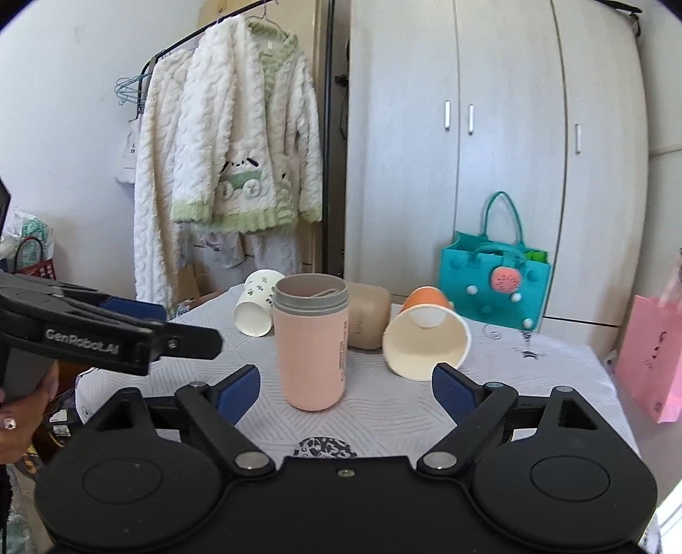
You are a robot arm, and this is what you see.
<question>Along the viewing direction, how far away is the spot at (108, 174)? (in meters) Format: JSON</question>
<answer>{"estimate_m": 1.012}</answer>
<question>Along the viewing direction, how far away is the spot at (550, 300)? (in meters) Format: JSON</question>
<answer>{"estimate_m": 0.856}</answer>
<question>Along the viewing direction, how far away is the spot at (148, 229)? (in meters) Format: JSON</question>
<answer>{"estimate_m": 0.783}</answer>
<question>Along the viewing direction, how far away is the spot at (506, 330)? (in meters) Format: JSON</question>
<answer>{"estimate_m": 0.416}</answer>
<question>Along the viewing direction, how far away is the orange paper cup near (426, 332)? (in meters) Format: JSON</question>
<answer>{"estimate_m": 0.310}</answer>
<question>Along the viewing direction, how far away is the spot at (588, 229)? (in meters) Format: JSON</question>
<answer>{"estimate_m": 0.746}</answer>
